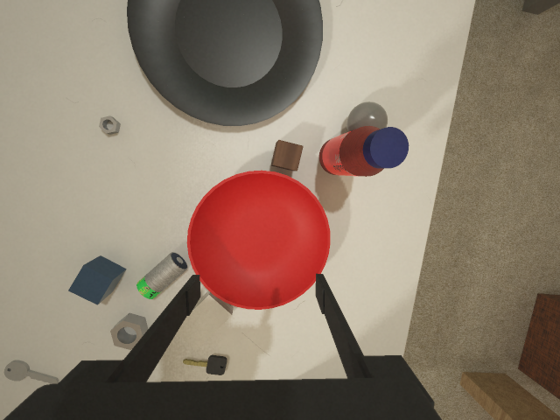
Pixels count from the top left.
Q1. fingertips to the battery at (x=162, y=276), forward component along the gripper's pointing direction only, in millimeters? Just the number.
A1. 117

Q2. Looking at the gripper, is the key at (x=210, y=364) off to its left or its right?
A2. left

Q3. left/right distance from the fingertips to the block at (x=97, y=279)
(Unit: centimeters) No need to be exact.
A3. left 17

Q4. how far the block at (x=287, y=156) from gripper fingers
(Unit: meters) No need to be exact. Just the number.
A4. 0.15

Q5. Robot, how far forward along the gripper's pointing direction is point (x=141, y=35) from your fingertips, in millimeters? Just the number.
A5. 126

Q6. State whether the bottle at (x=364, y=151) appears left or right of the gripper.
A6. right

